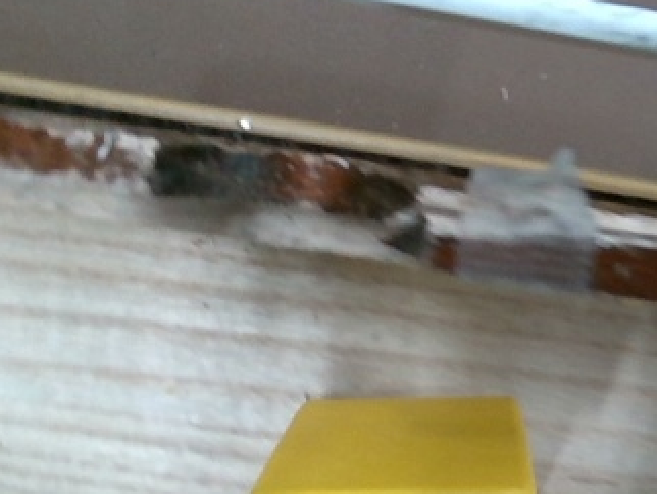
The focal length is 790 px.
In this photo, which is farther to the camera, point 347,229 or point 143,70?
point 143,70

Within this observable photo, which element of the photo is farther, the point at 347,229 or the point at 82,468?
the point at 82,468

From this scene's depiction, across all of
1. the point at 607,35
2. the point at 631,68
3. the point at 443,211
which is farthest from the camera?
the point at 631,68

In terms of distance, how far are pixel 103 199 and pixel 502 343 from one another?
9.6cm

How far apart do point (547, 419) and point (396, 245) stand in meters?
0.083

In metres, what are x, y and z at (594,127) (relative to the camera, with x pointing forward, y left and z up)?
(0.279, -0.096, 0.044)

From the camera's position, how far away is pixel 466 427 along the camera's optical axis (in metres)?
0.157

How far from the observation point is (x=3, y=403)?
0.191m

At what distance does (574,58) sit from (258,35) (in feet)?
0.362

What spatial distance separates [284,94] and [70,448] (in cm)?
14.7

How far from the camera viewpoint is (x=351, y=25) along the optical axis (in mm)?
280

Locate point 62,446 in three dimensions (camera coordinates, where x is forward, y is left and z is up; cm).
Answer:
(19.2, 6.1, -4.7)

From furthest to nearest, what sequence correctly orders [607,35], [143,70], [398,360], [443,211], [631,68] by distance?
[143,70]
[631,68]
[398,360]
[607,35]
[443,211]

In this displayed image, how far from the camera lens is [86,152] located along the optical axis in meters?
0.112

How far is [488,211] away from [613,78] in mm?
189

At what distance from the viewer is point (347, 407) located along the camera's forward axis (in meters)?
0.173

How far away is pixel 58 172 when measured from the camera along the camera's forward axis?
0.113m

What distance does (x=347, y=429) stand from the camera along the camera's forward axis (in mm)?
160

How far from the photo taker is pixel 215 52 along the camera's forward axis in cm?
28.8

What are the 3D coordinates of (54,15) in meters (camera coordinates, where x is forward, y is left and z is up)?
(0.292, 0.092, 0.078)

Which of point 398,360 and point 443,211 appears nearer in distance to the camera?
point 443,211

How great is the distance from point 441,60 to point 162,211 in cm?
18.5

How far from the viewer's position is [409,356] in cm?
17.7
